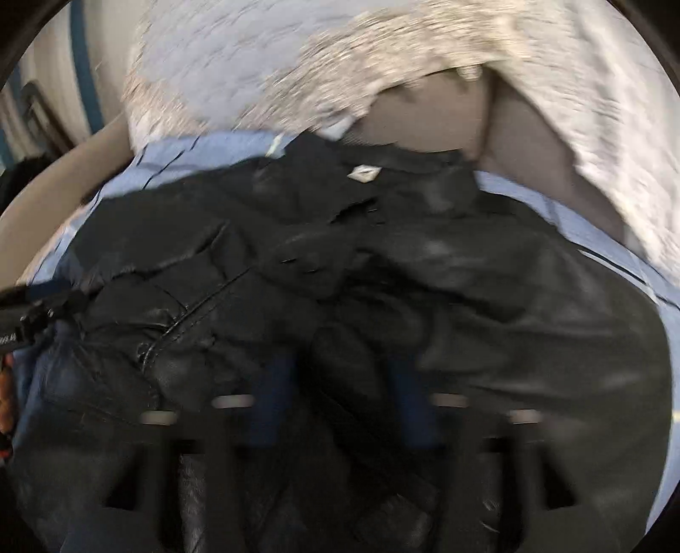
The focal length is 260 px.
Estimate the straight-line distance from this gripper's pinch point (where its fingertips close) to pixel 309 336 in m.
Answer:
0.02

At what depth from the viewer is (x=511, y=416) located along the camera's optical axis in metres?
0.06

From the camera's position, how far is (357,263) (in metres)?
0.16

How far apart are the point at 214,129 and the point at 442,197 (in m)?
0.33

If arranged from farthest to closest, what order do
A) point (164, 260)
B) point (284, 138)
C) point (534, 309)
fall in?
point (284, 138) > point (164, 260) > point (534, 309)

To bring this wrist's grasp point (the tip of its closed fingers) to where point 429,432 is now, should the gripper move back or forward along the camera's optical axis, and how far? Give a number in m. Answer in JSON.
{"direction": "back", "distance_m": 0.065}

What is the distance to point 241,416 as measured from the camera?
0.07 m

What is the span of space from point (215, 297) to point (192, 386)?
58 millimetres

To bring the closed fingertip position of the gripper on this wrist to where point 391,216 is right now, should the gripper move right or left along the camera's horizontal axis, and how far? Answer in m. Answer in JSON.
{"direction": "right", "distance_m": 0.039}

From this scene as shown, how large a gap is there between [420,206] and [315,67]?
191mm

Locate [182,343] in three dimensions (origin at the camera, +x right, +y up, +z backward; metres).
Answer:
(-0.094, -0.035, -0.135)

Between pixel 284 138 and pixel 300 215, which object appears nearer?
pixel 300 215

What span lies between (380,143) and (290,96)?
11.7 cm

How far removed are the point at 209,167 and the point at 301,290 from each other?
236 mm

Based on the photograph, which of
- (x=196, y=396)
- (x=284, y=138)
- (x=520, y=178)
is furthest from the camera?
(x=284, y=138)

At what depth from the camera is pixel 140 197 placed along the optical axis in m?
0.24

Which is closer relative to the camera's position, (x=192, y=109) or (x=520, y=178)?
(x=520, y=178)

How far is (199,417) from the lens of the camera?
0.07 metres

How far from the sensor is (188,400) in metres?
0.11

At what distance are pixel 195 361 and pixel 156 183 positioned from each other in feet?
0.93

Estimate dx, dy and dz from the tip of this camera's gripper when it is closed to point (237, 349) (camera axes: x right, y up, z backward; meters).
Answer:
(-0.057, 0.001, -0.004)

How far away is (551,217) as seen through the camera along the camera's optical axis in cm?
19.8

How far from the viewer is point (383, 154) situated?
0.24 meters

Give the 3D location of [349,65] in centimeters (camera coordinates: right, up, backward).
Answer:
(1.2, 22.1, -19.4)

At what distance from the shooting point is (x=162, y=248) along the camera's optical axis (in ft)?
0.59

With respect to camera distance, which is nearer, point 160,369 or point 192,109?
point 160,369

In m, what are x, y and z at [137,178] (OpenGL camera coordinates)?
(-0.308, 0.164, -0.289)
